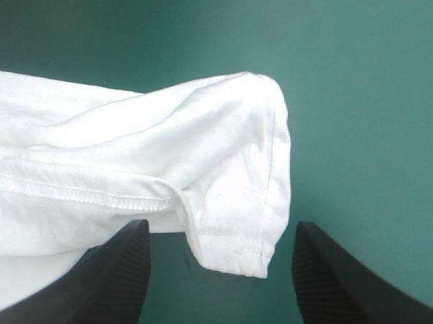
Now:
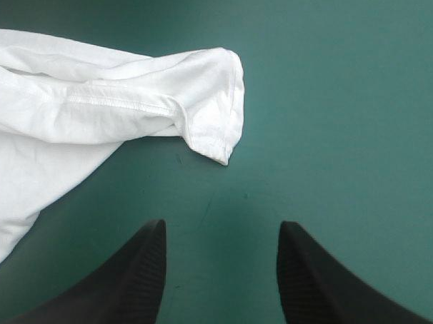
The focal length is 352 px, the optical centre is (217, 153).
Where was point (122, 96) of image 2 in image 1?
[75, 183]
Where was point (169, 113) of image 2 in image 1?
[158, 205]
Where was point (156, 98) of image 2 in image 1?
[134, 183]
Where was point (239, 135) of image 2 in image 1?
[285, 222]
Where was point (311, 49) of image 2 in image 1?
[408, 60]
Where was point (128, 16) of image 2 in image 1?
[97, 25]
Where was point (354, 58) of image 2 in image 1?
out of view
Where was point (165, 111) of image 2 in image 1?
[151, 204]
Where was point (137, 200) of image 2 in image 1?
out of view
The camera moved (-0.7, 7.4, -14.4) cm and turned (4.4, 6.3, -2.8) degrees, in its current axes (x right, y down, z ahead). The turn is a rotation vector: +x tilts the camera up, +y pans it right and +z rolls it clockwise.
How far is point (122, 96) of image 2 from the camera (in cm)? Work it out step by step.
In image 1: (75, 183)
Lens distortion: small
Corrected for the turn = (75, 183) rotated by (-4.4, -6.3, 2.8) degrees = (24, 204)
Disparity in y = 204 - 96 = 108 px
Pixels from centre = 204 - 153 = 51 px
Depth = (focal length × move down - pixels from centre × move ahead) / disparity = (352 × 7.4 - 51 × (-14.4)) / 108 = (2604.8 - (-734.4)) / 108 = 3339.2 / 108 = 30.9 cm
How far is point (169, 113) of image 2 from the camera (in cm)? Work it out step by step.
In image 1: (158, 205)
Lens distortion: small
Corrected for the turn = (158, 205) rotated by (-4.4, -6.3, 2.8) degrees = (113, 231)
Disparity in y = 231 - 113 = 118 px
Pixels from centre = 231 - 153 = 78 px
Depth = (focal length × move down - pixels from centre × move ahead) / disparity = (352 × 7.4 - 78 × (-14.4)) / 118 = (2604.8 - (-1123.2)) / 118 = 3728 / 118 = 31.6 cm
